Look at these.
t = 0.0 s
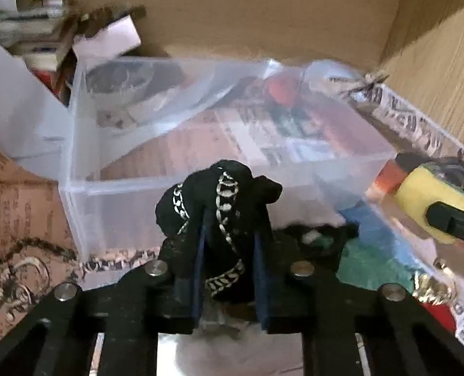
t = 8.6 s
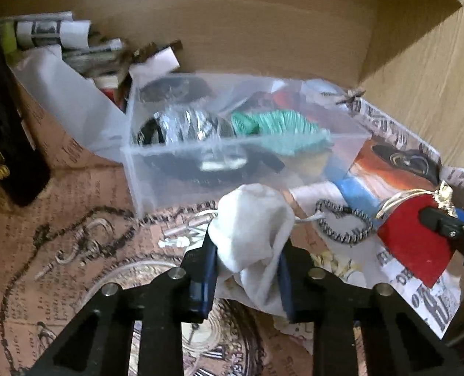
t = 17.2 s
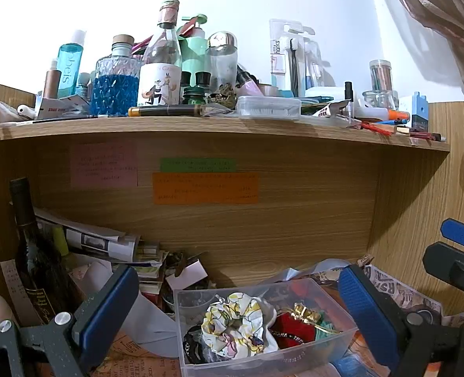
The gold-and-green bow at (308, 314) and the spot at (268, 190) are 26.1 centimeters apart.
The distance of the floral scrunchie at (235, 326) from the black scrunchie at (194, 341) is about 6.6 centimeters.
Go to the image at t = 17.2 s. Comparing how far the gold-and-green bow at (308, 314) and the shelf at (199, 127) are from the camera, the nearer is the shelf.
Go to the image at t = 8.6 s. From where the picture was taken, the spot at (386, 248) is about 18.8 centimeters away.
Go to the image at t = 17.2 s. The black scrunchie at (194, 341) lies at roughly 28.0 centimeters from the camera.
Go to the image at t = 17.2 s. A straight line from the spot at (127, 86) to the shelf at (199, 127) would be 10.9 centimeters long.
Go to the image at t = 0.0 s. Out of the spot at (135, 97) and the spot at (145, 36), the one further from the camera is the spot at (145, 36).
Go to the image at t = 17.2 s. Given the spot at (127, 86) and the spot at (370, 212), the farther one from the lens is the spot at (370, 212).
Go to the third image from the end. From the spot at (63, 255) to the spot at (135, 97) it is 18.4 centimeters.
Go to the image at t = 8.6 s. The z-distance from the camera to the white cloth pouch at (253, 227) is 9.8 centimeters.
